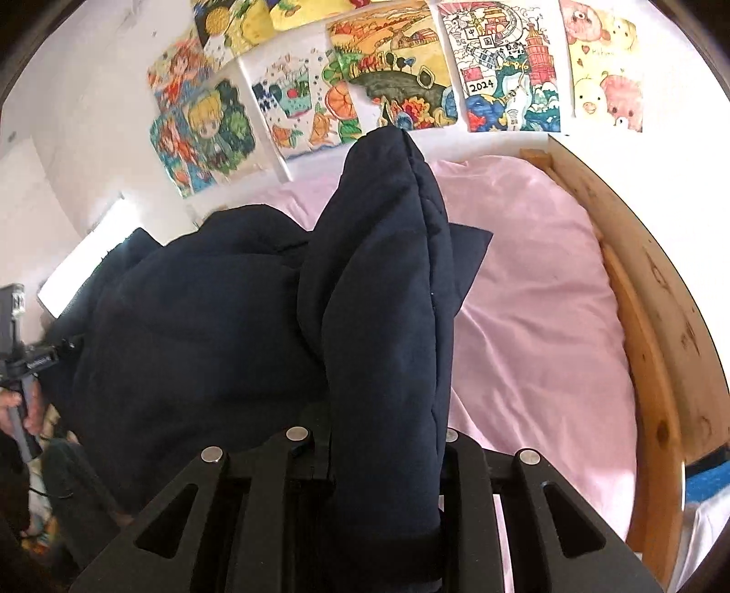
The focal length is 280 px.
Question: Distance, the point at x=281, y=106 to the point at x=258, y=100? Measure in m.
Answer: 0.077 metres

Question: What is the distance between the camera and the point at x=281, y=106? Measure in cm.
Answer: 60.7 centimetres

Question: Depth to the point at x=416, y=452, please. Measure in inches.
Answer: 2.4 inches

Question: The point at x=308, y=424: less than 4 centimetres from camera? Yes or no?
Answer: No

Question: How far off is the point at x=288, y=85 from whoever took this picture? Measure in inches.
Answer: 22.0 inches

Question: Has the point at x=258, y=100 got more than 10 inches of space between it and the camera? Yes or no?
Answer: Yes

